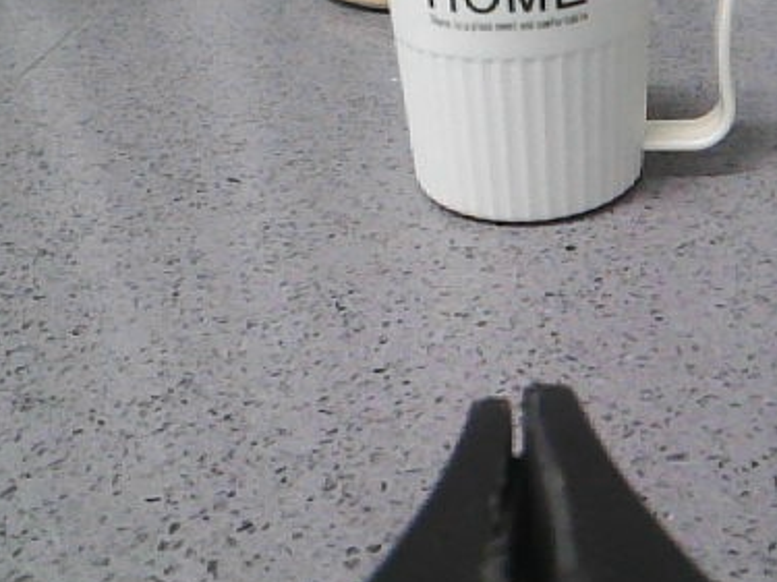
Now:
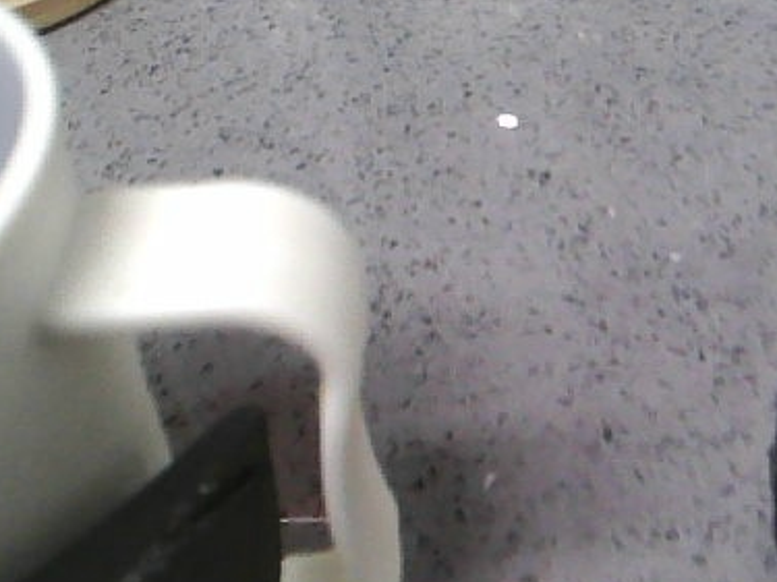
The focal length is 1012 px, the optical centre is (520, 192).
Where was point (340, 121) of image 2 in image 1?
[668, 32]
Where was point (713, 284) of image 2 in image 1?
out of view
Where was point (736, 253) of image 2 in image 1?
out of view
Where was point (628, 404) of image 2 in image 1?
out of view
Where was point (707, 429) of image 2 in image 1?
out of view
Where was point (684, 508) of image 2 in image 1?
out of view
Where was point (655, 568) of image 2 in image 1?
out of view
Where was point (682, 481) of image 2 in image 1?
out of view
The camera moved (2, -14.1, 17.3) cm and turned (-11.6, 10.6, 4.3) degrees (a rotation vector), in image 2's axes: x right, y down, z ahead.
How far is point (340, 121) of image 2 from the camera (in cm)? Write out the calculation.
Match in image 1: (668, 32)
Lens distortion: small
With the camera's turn undone = (668, 32) rotated by (11.6, -10.6, -4.3) degrees = (461, -190)
Shift in y = -190 - 121 = -311 px
Pixels from centre = -190 - 192 = -382 px
Depth = (focal length * move down - pixels from centre * move ahead) / shift = (1012 * (-14.1) - (-382) * 17.3) / (-311) = (-14269.2 - (-6608.6)) / (-311) = -7660.6 / (-311) = 24.6 cm
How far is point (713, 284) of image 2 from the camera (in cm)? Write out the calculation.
Match in image 1: out of view, so can't triangulate
Depth by eye: about 20.2 cm
